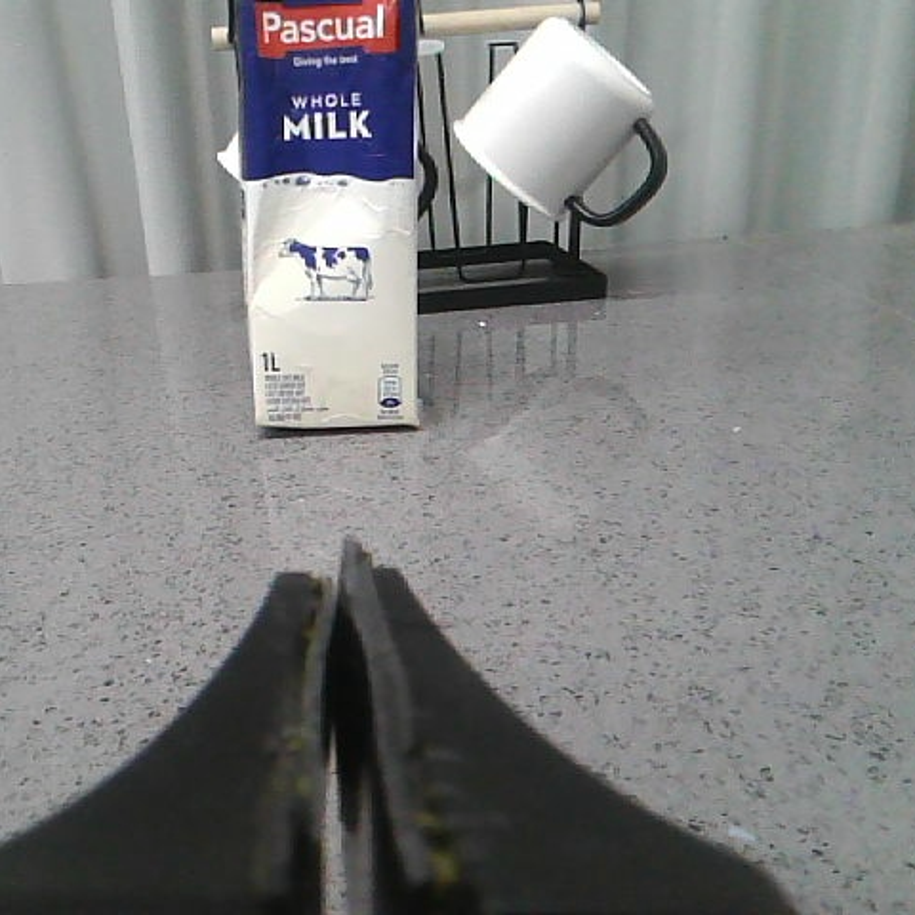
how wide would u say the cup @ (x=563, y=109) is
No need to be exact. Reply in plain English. In reality, the cup @ (x=563, y=109) is 5 in wide.
